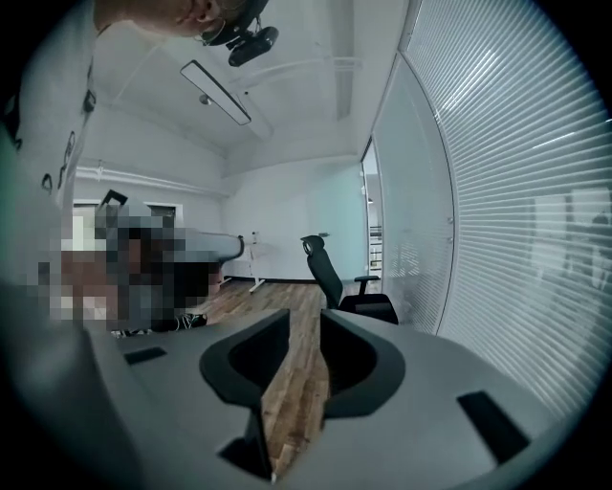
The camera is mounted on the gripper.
Report the depth difference of the surface at (x=257, y=244) with respect to the surface at (x=309, y=354). No need to be exact.
Answer:
1.9 metres.
From where this photo was taken, how far away is the surface at (x=270, y=218)? No need to be exact.
Answer:
3.0 metres.
Give me the difference in range between the surface at (x=242, y=208) and the surface at (x=409, y=291), the first being farther. No need to be exact.
Answer:
2.1 metres.
how far away is the surface at (x=309, y=354) from the surface at (x=242, y=208)
No need to be exact.
Answer:
3.1 metres.
